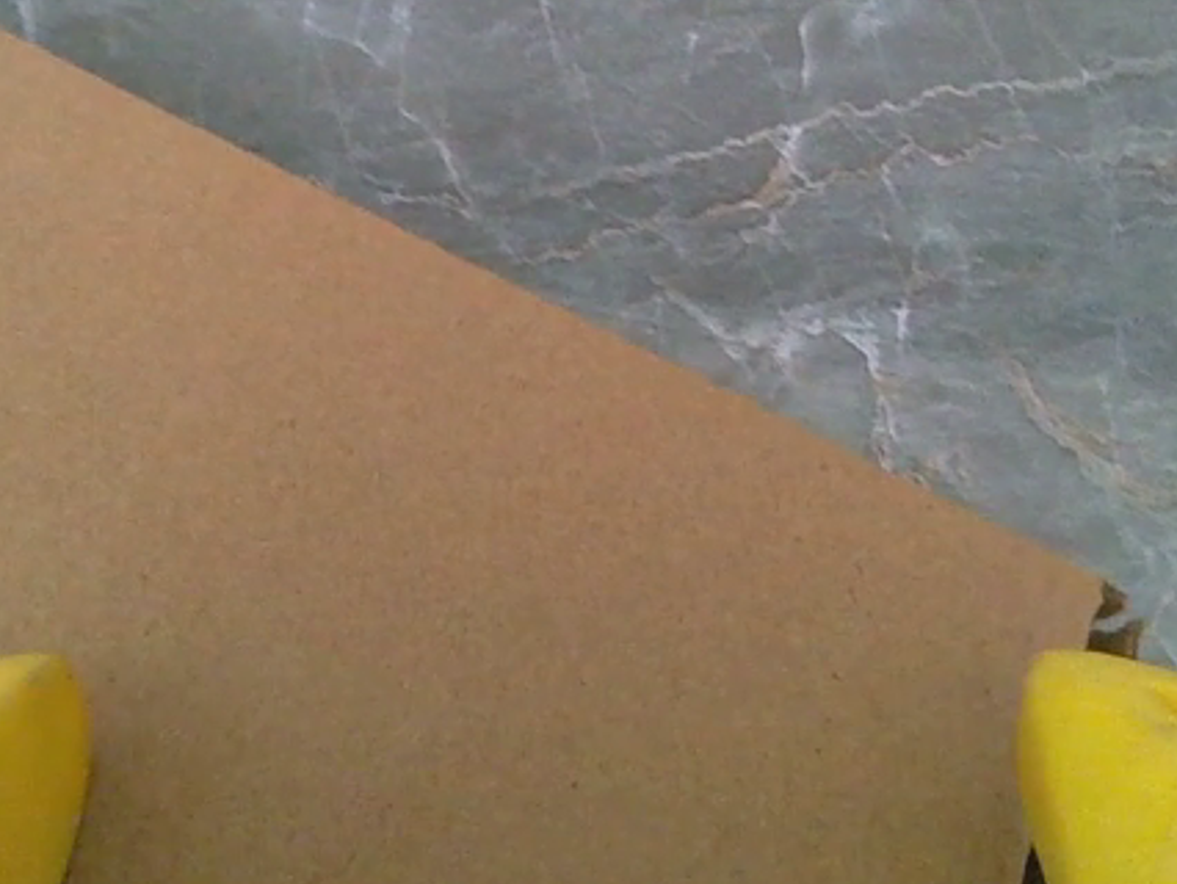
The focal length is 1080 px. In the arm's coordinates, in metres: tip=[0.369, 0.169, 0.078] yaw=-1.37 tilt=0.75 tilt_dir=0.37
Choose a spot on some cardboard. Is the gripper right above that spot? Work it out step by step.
Cardboard: pixel (490, 645)
Where the gripper would land: (570, 693)
Gap right in the picture ≈ -0.007 m
Gap up in the picture ≈ 0.004 m
Picture right, in the arm's axes = (cos(yaw), sin(yaw)) = (cos(-1.37), sin(-1.37)) = (0.199, -0.980)
Picture up, in the arm's axes = (-sin(yaw), cos(yaw)) = (0.980, 0.199)
Move = gap right × picture right + gap up × picture up = -0.007 × (0.199, -0.980) + 0.004 × (0.980, 0.199) = (0.003, 0.008) m
Target = tip + move = (0.369, 0.169) + (0.003, 0.008) = (0.372, 0.177) m
Length of the move = √(0.003² + 0.008²) = 0.009 m
Lined up (within 0.02 m)? 0.009 < 0.02, so yes
